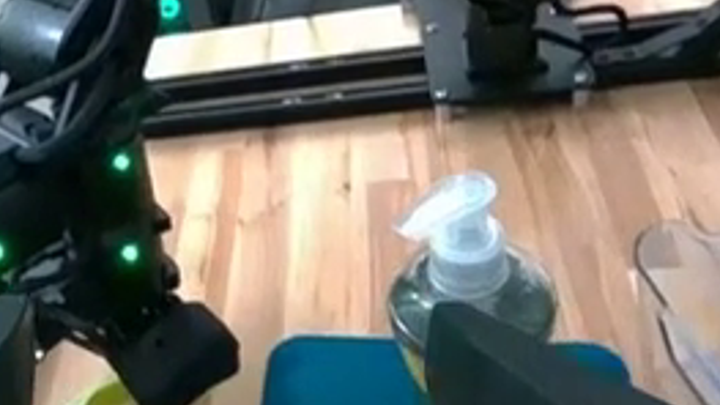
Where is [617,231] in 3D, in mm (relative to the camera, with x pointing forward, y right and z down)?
(657, 171, 20)

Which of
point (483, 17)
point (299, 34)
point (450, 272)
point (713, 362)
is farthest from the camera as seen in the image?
point (299, 34)

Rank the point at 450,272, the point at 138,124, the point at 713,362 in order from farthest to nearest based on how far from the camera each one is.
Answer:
the point at 713,362 > the point at 138,124 > the point at 450,272

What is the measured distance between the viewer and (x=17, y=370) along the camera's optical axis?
8.6 centimetres

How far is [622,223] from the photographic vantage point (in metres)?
0.662

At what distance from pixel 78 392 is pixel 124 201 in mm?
191

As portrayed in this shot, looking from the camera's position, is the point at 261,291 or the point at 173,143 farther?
the point at 173,143

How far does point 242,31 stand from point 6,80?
19.70 inches

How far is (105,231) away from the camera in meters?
0.461

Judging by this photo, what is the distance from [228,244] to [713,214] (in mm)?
336

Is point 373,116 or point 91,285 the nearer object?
point 91,285

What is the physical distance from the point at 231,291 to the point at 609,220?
0.268 m

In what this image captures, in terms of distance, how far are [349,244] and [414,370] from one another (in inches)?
12.33

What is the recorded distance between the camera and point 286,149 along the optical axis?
770 mm

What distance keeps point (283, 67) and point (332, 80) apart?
0.051m

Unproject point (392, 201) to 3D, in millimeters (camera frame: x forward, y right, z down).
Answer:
(703, 22, -1)

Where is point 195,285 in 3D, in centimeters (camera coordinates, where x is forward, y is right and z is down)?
(65.5, -12.3, 6.2)

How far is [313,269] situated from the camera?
0.656 meters

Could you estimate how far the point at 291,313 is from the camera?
62.5 centimetres

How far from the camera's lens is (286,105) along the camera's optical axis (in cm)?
79.2

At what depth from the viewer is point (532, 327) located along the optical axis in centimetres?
34.6

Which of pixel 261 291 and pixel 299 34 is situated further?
pixel 299 34

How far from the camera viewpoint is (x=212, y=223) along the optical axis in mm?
708
